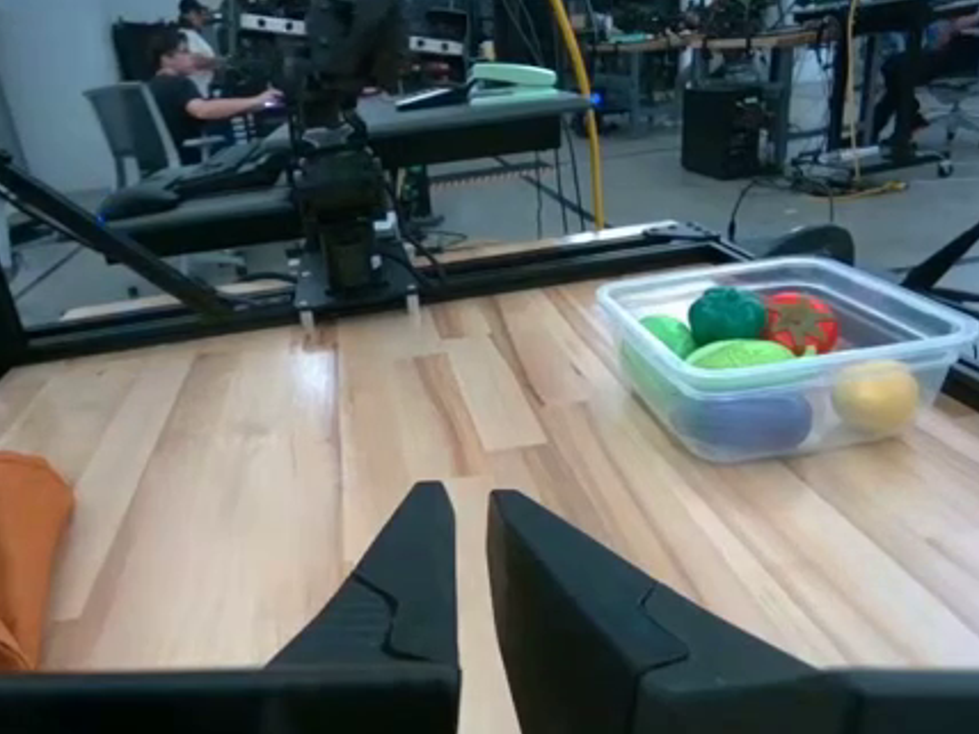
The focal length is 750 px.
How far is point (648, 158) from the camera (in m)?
5.179
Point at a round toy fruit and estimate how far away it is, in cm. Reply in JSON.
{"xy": [801, 328], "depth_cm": 49.1}
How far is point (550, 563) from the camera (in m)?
0.080
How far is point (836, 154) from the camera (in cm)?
402.1
